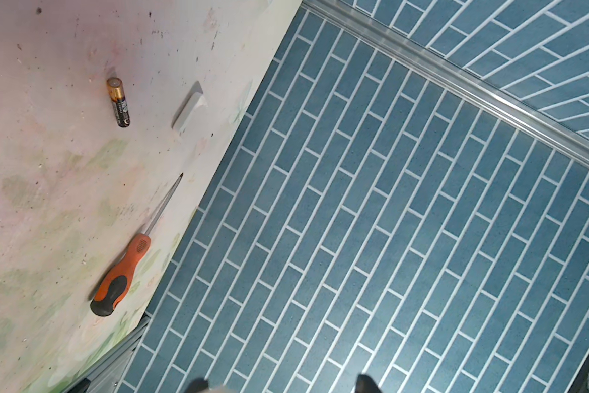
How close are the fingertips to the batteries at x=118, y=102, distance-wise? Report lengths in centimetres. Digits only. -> 23.9
